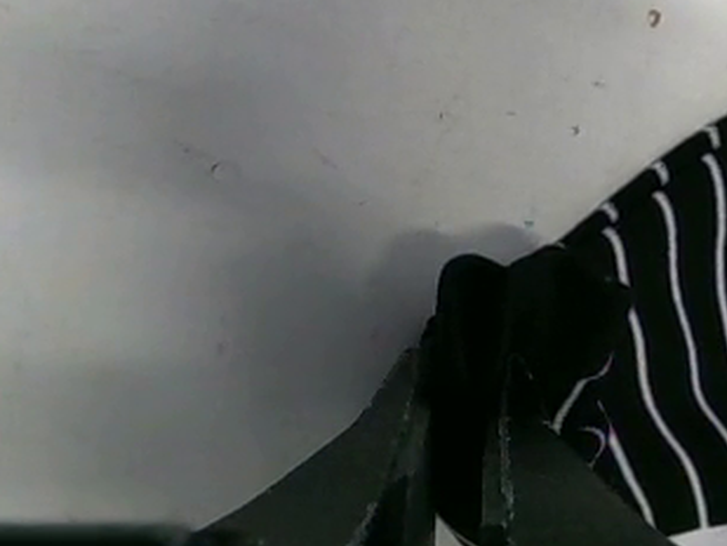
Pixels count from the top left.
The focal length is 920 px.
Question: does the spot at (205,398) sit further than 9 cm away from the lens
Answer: yep

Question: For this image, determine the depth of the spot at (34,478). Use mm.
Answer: 138 mm

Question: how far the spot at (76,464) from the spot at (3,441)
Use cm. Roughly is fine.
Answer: 1 cm

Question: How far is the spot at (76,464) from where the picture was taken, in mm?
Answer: 140 mm

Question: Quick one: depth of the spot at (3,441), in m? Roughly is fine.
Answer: 0.13 m

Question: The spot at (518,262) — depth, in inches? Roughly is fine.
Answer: 6 in

